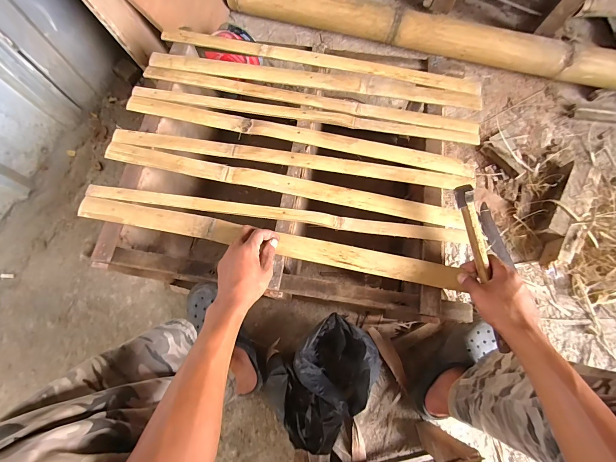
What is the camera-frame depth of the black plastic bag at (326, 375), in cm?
63.3
